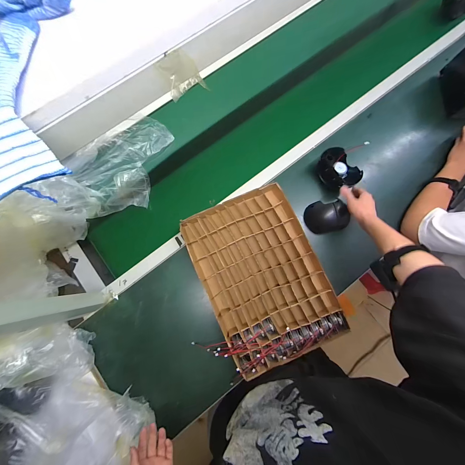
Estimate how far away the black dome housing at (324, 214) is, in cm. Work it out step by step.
Endpoints: (303, 216), (350, 217)
Real size ~ 14.1 cm
Size in pixels = sqrt((350 - 303)**2 + (217 - 216)**2) = 47 px
Focal length ~ 220 px
Depth = focal length * real size / size in pixels = 220 * 14.1 / 47 = 66.0 cm
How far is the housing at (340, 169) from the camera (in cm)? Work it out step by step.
Endpoints: (324, 151), (353, 186)
Real size ~ 13.6 cm
Size in pixels = sqrt((353 - 324)**2 + (186 - 151)**2) = 45 px
Depth = focal length * real size / size in pixels = 220 * 13.6 / 45 = 66.5 cm
